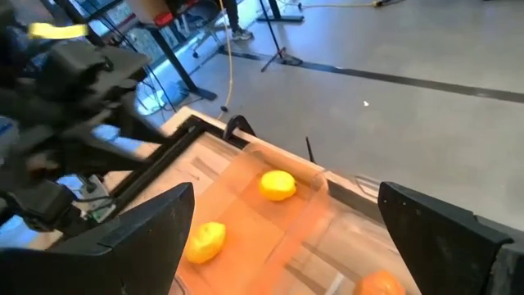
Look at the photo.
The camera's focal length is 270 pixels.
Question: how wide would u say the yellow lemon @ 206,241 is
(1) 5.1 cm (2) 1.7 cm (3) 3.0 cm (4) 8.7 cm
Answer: 1

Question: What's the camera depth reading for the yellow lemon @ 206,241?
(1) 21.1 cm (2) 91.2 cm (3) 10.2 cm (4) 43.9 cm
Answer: 4

